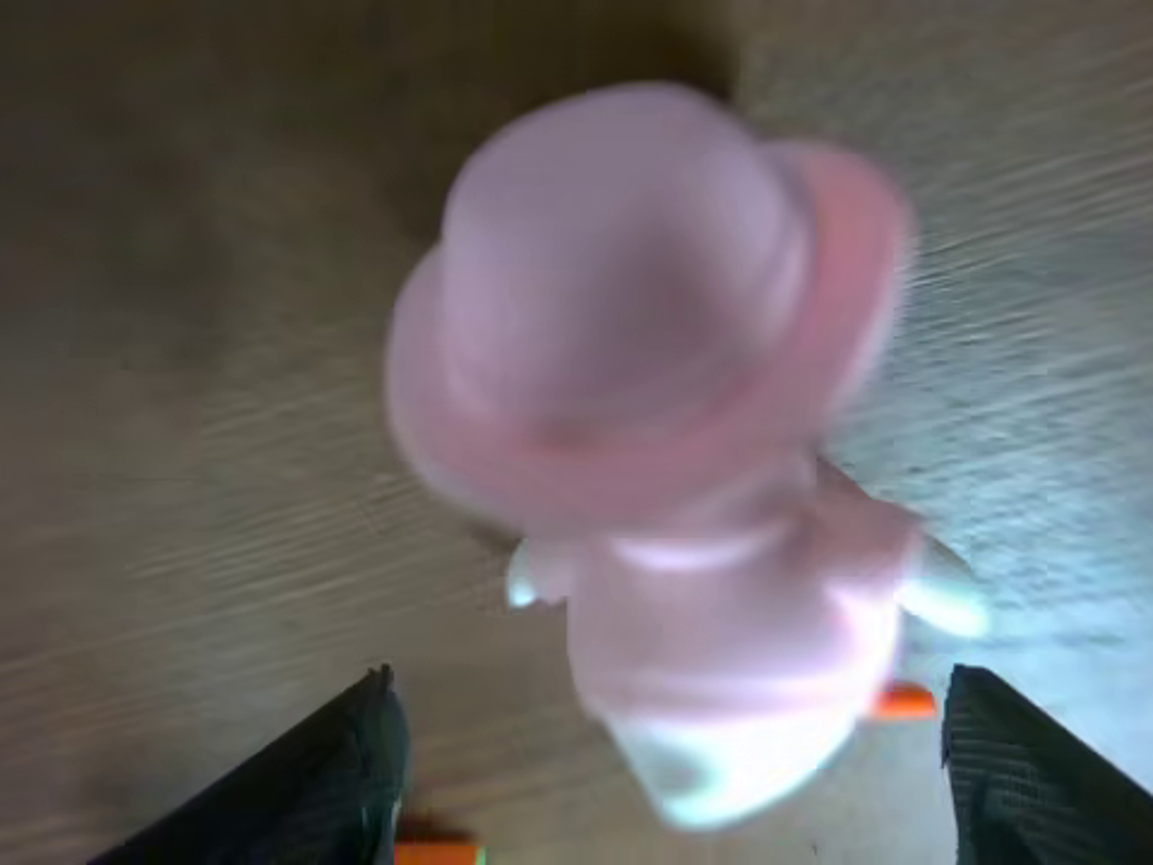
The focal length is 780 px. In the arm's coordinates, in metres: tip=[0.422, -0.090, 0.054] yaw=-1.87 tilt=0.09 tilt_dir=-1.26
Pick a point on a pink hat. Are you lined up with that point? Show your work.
Pink hat: at (649, 301)
Spot straight below the gripper: (644, 611)
Error right in the image: about 0.002 m
Error up in the image: about 0.045 m
Image right, in the arm's axes = (cos(yaw), sin(yaw)) = (cos(-1.87), sin(-1.87)) = (-0.295, -0.956)
Image up, in the arm's axes = (-sin(yaw), cos(yaw)) = (0.956, -0.295)
Move = error right * image right + error up * image up = 0.002 * (-0.295, -0.956) + 0.045 * (0.956, -0.295) = (0.042, -0.015) m
Target = tip + move = (0.422, -0.090) + (0.042, -0.015) = (0.464, -0.105) m
Distance to move = sqrt(0.042^2 + (-0.015)^2) = 0.045 m
Lined up (within 0.02 m)? 0.045 >= 0.02, so no
